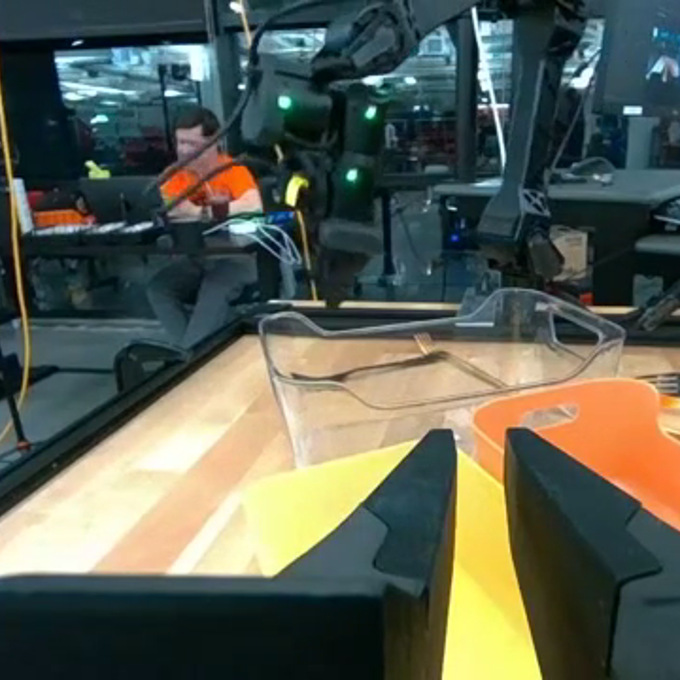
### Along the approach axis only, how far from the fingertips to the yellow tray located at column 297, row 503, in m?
0.207 m

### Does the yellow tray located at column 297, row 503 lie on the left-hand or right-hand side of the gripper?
left

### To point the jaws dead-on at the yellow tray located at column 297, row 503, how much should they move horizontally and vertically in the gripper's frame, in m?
left: 0.082 m, down: 0.152 m

